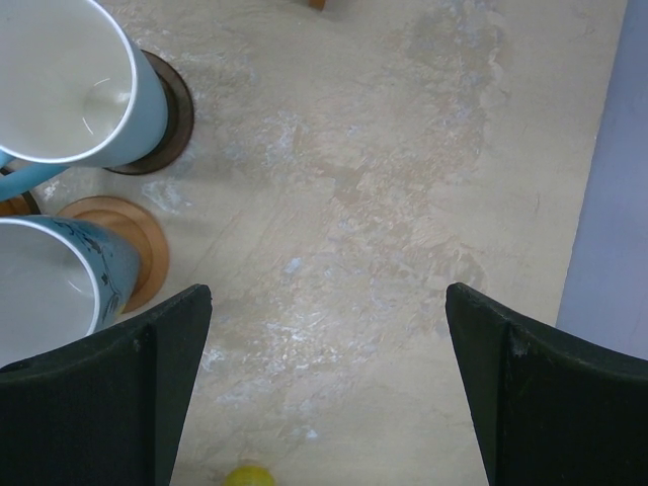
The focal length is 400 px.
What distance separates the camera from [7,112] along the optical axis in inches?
8.01

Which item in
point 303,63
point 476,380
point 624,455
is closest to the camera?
point 624,455

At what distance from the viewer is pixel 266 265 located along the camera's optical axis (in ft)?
1.050

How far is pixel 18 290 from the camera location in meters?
0.242

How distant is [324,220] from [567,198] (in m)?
0.218

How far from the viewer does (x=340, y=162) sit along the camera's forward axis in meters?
0.318

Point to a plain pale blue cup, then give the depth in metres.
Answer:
[71,82], 0.252 metres

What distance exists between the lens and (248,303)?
0.322 metres

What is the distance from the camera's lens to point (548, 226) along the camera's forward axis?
351mm

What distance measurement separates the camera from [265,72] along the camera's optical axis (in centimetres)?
30.2

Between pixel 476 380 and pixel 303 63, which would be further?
pixel 303 63

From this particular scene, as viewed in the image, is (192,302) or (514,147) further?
(514,147)

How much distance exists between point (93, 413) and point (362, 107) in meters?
0.288

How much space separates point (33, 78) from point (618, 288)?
445mm

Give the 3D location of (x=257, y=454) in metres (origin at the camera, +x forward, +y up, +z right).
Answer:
(0.339, -0.177, -0.063)

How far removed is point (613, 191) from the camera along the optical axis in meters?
0.344

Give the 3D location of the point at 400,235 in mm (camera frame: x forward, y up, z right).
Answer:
(333, 11, 58)

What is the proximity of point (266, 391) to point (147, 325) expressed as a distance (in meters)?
0.253
